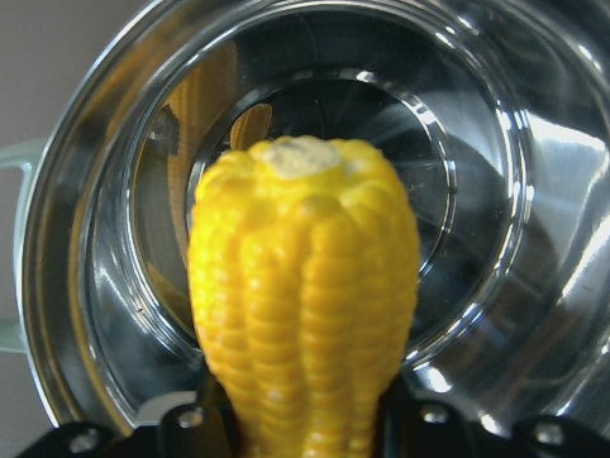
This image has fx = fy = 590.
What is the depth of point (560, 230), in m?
0.258
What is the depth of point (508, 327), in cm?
27.4
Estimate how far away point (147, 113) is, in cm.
20.3
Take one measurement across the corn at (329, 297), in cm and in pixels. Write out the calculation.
Physical size ≈ 4.5 cm
Endpoints: (191, 297), (415, 297)
Size in the image = 415 - 191 = 224 px
